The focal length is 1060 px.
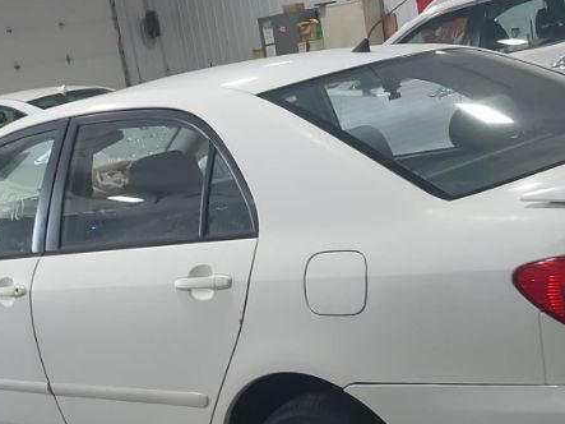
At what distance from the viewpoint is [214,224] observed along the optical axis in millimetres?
2947

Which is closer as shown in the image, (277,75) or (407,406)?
(407,406)

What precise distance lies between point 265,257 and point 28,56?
16.3m

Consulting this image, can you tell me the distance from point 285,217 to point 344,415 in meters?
0.53

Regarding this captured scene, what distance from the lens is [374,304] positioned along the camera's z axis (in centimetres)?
247

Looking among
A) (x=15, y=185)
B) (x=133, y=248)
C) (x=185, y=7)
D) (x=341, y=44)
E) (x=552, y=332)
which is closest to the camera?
(x=552, y=332)

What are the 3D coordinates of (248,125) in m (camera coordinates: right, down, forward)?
(-0.09, -0.23, 2.93)

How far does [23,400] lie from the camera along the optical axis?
3.58 metres

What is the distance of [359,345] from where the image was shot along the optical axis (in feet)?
8.22

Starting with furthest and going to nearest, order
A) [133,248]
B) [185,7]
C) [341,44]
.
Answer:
[185,7]
[341,44]
[133,248]

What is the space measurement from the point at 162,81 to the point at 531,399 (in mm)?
1876

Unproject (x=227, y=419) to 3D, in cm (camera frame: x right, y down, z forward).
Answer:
(-15, 58, 290)

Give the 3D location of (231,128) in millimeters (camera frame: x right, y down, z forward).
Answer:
(-141, -228, 2962)

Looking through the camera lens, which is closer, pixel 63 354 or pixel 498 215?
pixel 498 215

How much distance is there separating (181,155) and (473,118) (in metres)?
0.85

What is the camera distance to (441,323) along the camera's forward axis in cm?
236

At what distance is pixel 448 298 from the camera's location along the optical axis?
2.35 metres

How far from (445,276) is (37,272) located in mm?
1560

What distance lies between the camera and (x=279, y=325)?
2.67m

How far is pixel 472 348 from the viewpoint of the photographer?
91.7 inches

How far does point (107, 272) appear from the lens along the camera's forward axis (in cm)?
315

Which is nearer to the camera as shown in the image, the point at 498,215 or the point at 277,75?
the point at 498,215

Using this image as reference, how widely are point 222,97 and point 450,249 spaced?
0.96 metres
